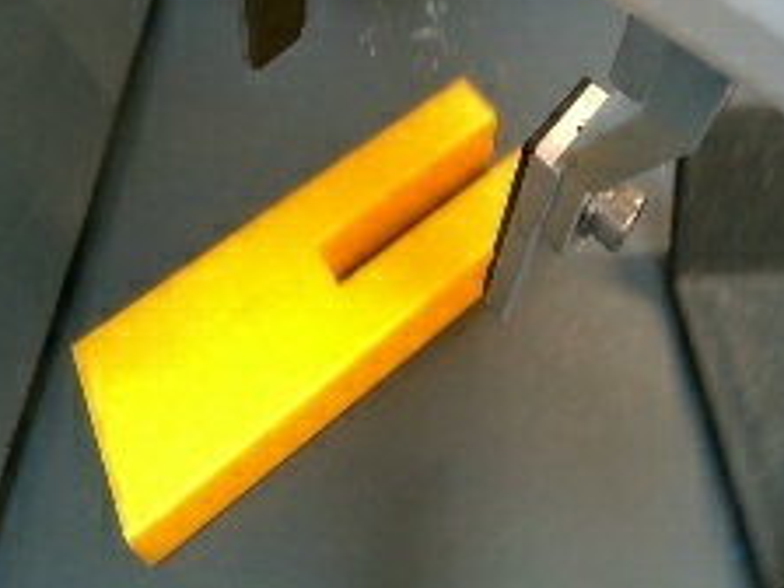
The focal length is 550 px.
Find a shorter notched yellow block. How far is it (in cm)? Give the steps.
Location: (218, 376)
Edges: (105, 463), (493, 146)
Size in pixels = sqrt((493 - 105)^2 + (463 - 146)^2) = 501 px
True size ≈ 14.9 cm
Distance = focal length * true size / size in pixels = 550 * 14.9 / 501 = 16.4 cm
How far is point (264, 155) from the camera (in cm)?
22.1
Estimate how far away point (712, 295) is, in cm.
17.1
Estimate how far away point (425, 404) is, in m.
0.169
